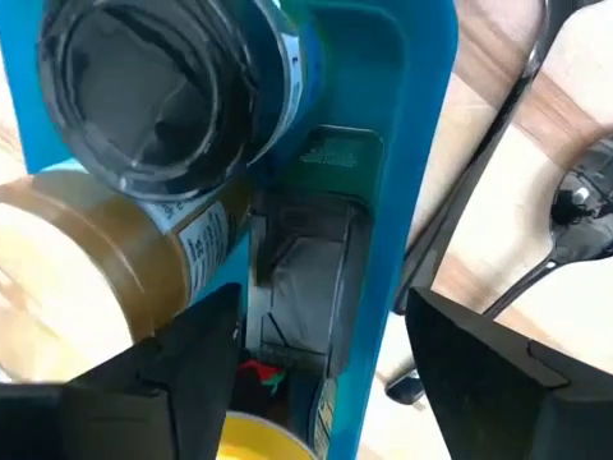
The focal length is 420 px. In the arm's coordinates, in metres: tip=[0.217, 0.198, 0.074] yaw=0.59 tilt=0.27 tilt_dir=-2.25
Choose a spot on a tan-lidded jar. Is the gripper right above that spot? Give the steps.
Tan-lidded jar: pixel (21, 288)
Going straight down, the gripper lands at: (334, 279)
Offset right in the image: about -0.066 m
Offset up in the image: about 0.011 m, ignoring height (the point only appears below the landing spot because of the viewpoint)
Image right, in the arm's axes = (cos(yaw), sin(yaw)) = (cos(0.59), sin(0.59)) = (0.831, 0.556)
Image up, in the arm's axes = (-sin(yaw), cos(yaw)) = (-0.556, 0.831)
Move = offset right * image right + offset up * image up = -0.066 * (0.831, 0.556) + 0.011 * (-0.556, 0.831) = (-0.061, -0.028) m
Target = tip + move = (0.217, 0.198) + (-0.061, -0.028) = (0.156, 0.170) m
Distance to move = sqrt((-0.061)^2 + (-0.028)^2) = 0.067 m
Lined up (within 0.02 m)? 0.067 >= 0.02, so no
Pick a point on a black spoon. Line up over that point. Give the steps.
Black spoon: pixel (607, 206)
Going straight down, the gripper lands at: (334, 279)
Offset right in the image: about 0.093 m
Offset up in the image: about 0.005 m
Image right, in the arm's axes = (cos(yaw), sin(yaw)) = (cos(0.59), sin(0.59)) = (0.831, 0.556)
Image up, in the arm's axes = (-sin(yaw), cos(yaw)) = (-0.556, 0.831)
Move = offset right * image right + offset up * image up = 0.093 * (0.831, 0.556) + 0.005 * (-0.556, 0.831) = (0.075, 0.056) m
Target = tip + move = (0.217, 0.198) + (0.075, 0.056) = (0.292, 0.254) m
Distance to move = sqrt(0.075^2 + 0.056^2) = 0.094 m
Lined up to begin with (within 0.02 m)? 0.094 >= 0.02, so no
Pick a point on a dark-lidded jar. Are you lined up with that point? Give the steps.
Dark-lidded jar: pixel (153, 82)
Going straight down, the gripper lands at: (334, 279)
Offset right in the image: about -0.030 m
Offset up in the image: about 0.055 m
Image right, in the arm's axes = (cos(yaw), sin(yaw)) = (cos(0.59), sin(0.59)) = (0.831, 0.556)
Image up, in the arm's axes = (-sin(yaw), cos(yaw)) = (-0.556, 0.831)
Move = offset right * image right + offset up * image up = -0.030 * (0.831, 0.556) + 0.055 * (-0.556, 0.831) = (-0.056, 0.029) m
Target = tip + move = (0.217, 0.198) + (-0.056, 0.029) = (0.161, 0.227) m
Distance to move = sqrt((-0.056)^2 + 0.029^2) = 0.063 m
Lined up (within 0.02 m)? 0.063 >= 0.02, so no
